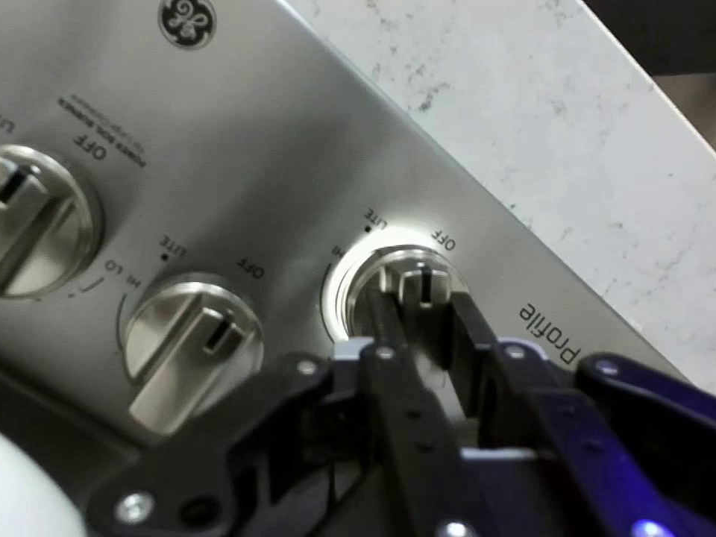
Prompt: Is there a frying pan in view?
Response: No

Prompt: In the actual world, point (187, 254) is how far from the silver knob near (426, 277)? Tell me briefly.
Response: roughly 0.077 m

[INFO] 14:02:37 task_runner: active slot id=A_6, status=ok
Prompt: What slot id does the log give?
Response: The log gives the slot id as A_6.

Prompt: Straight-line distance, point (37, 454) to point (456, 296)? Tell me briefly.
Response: About 0.153 m apart.

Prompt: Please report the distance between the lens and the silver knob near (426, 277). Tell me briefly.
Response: Estimated at 0.167 m.

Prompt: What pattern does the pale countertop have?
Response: Grey speckles and veins

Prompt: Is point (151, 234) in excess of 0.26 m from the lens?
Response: No.

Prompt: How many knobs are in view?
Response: Three

